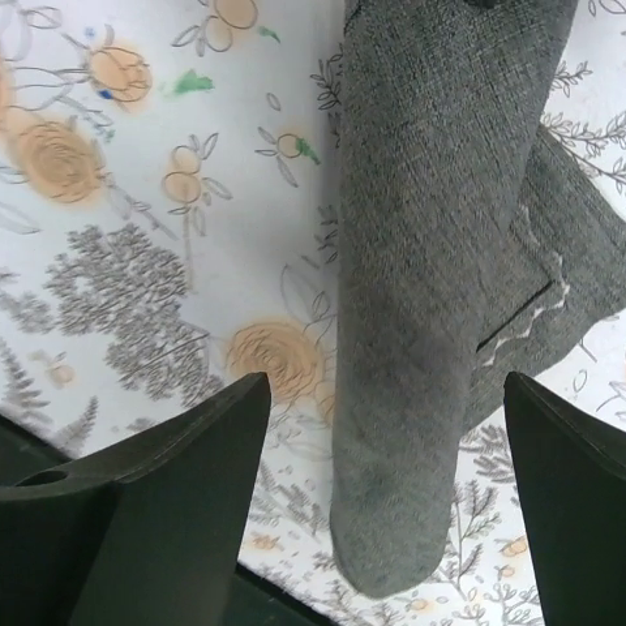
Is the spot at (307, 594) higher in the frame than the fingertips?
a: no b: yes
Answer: a
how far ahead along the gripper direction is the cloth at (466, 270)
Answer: 3 cm
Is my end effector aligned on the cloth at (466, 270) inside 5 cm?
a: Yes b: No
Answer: a
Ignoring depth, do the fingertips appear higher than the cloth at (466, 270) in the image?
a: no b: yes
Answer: a
